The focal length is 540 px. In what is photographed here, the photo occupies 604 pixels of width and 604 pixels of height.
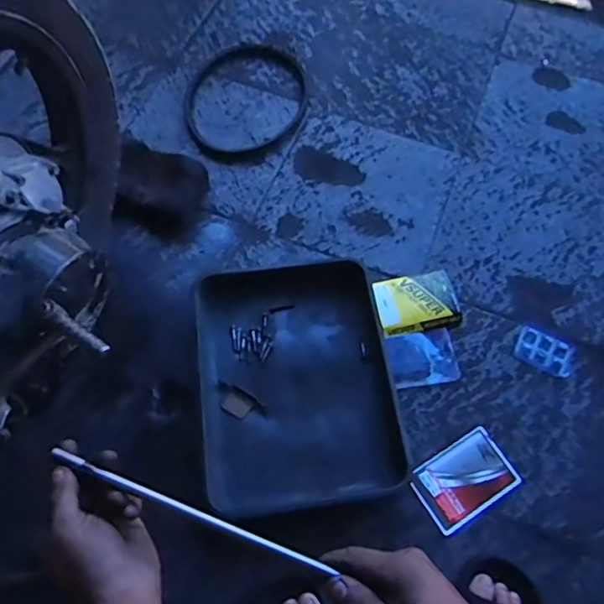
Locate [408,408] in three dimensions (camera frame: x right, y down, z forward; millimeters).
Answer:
(154, 154, 781)

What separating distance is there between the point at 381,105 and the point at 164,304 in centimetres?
55.6

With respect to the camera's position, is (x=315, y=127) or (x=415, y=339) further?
(x=315, y=127)

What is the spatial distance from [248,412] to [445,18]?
92.7 cm

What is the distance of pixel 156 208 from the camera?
0.89 m

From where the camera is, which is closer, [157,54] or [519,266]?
[519,266]

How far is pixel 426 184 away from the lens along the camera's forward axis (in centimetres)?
95.4

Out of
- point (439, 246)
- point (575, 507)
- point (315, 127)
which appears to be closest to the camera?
point (575, 507)

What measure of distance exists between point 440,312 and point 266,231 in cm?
31.2

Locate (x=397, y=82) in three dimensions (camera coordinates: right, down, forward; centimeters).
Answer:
(18.6, -42.8, 105.6)

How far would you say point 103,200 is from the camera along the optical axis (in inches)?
30.82

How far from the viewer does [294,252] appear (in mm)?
884

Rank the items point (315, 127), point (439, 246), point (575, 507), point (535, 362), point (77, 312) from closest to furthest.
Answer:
point (77, 312) < point (575, 507) < point (535, 362) < point (439, 246) < point (315, 127)

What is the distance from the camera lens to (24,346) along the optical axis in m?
0.46

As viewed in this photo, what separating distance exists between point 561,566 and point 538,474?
0.376 ft

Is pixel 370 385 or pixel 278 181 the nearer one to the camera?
pixel 370 385

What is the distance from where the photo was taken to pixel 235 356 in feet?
2.62

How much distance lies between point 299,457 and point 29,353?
393 mm

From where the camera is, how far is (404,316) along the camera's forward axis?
82.1 centimetres

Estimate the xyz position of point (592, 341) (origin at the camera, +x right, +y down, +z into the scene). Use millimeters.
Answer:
(447, 60, 833)

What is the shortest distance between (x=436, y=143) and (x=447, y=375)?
0.44 meters

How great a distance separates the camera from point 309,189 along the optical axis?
0.94 m

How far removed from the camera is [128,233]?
87.7 cm
